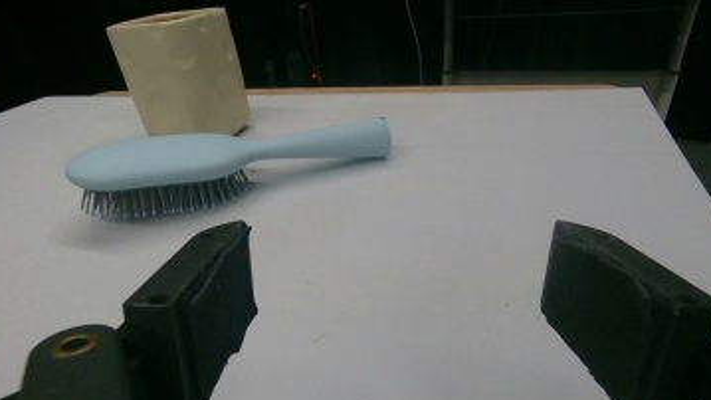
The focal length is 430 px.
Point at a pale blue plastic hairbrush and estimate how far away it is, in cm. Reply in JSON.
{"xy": [159, 175], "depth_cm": 26.7}
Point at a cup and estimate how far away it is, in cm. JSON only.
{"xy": [173, 46], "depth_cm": 33.5}
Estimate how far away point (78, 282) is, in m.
0.242
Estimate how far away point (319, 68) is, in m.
1.898
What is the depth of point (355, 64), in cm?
174.1
